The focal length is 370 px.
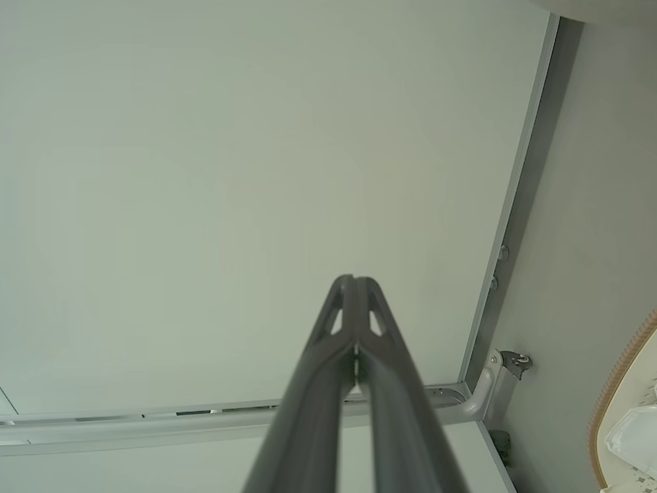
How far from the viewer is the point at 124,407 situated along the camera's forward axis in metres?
0.956

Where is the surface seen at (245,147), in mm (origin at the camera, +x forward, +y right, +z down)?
(673, -147, -175)

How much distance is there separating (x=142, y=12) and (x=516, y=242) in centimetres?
84.4

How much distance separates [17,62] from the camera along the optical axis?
1.879 feet

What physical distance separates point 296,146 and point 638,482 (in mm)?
682

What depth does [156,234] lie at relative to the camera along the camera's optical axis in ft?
2.390

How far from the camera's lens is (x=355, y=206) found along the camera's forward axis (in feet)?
2.426

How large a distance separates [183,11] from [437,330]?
0.821 m

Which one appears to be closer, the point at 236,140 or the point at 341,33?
the point at 341,33

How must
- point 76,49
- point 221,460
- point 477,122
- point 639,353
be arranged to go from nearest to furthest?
point 639,353 → point 76,49 → point 477,122 → point 221,460

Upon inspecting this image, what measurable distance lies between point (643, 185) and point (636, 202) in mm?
27

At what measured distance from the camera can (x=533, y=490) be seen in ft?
2.591

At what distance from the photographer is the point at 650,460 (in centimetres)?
40.4

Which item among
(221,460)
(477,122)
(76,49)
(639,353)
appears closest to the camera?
(639,353)

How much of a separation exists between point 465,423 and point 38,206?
1012 mm

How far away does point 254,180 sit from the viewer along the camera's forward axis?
2.302 feet

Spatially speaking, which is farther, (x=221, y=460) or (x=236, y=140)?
(x=221, y=460)

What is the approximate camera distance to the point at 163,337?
0.848 meters

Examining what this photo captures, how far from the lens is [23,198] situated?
67.0 centimetres

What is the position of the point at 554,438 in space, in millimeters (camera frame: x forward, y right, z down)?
(719, 459, 391)

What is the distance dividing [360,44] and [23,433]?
1.090 meters

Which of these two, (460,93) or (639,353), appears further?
(460,93)

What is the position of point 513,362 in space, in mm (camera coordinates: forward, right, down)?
(785, 402, 253)
